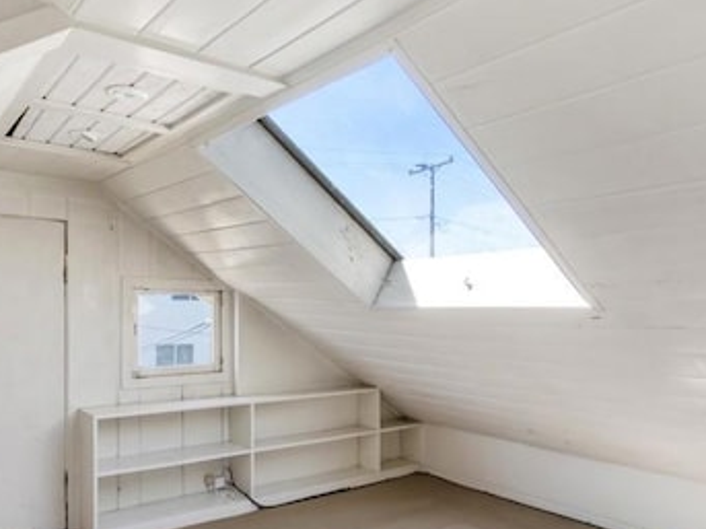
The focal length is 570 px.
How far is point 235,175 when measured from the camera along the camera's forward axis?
245 centimetres

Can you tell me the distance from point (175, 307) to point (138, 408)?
73 centimetres

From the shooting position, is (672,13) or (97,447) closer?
(672,13)

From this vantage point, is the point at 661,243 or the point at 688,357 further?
the point at 688,357

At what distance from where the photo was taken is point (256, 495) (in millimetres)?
3716

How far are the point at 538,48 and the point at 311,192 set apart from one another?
1.50 metres

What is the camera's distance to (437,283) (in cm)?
277

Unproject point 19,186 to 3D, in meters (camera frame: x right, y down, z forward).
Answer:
(-1.85, -0.44, 2.97)

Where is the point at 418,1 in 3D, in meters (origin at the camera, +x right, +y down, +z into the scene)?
(0.14, -0.60, 1.40)

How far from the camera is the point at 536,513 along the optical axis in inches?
151

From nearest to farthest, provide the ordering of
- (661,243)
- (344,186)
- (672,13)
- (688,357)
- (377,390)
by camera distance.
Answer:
(672,13) < (661,243) < (688,357) < (344,186) < (377,390)

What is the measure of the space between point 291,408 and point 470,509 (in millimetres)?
1383

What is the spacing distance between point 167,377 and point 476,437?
90.9 inches

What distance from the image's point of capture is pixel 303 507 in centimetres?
372

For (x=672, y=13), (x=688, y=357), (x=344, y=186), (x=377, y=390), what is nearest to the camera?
(x=672, y=13)

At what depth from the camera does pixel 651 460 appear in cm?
333

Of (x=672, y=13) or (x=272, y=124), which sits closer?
(x=672, y=13)

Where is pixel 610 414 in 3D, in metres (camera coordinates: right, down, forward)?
(1.25, 0.76, 3.03)

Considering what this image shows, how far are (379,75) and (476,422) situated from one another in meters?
2.79

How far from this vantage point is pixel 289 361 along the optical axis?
4.14 m

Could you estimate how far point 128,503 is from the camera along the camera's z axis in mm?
3287

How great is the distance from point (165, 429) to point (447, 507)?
195 cm

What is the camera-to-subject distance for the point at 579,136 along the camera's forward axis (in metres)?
1.62
